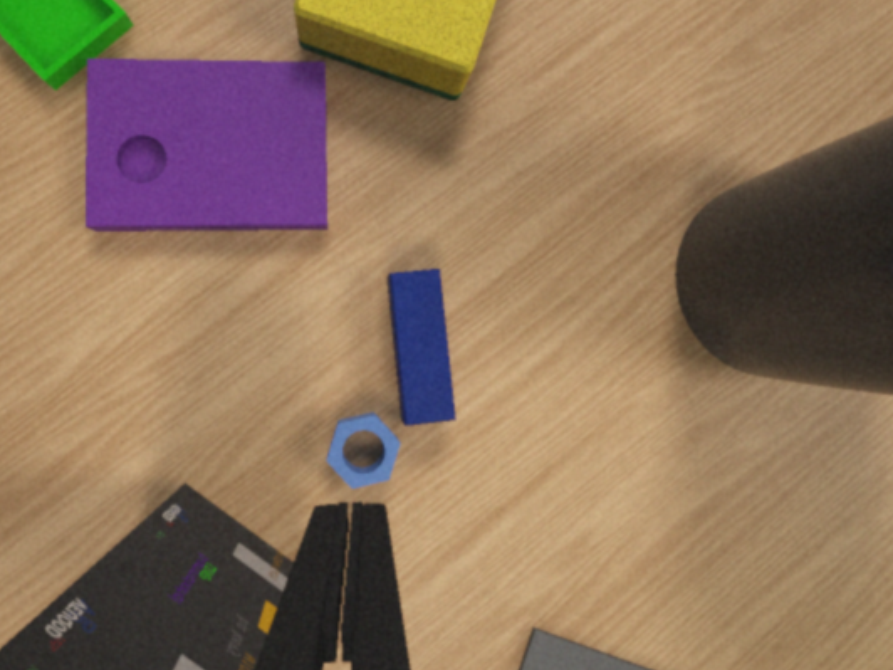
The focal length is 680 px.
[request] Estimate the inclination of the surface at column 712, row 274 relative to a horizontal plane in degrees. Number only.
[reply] 88
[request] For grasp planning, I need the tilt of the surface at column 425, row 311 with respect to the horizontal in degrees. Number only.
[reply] 0
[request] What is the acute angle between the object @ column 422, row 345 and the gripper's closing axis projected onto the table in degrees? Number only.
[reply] 85
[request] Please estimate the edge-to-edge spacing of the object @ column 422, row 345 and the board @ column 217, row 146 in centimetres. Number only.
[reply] 3.1
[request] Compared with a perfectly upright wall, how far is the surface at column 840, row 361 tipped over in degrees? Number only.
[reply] 1
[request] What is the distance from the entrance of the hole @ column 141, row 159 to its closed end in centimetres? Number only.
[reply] 0.6
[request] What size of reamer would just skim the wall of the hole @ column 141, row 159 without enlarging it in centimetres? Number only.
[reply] 1.9
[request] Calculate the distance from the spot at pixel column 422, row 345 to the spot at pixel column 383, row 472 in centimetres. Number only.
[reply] 5.2
